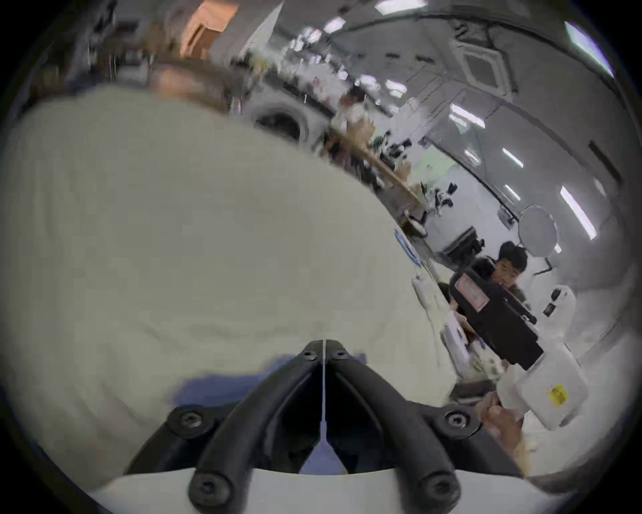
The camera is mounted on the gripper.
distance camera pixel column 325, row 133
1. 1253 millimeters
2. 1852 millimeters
1. 1253 millimeters
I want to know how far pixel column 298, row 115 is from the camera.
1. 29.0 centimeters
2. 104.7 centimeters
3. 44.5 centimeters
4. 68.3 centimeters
2. 104.7 centimeters
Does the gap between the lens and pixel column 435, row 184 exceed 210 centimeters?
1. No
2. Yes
2. Yes
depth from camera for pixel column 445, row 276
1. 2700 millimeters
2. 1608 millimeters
2. 1608 millimeters
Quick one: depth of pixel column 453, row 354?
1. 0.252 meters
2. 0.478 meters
2. 0.478 meters
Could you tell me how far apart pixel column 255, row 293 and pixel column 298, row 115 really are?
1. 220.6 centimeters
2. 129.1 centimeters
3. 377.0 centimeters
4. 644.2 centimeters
2. 129.1 centimeters
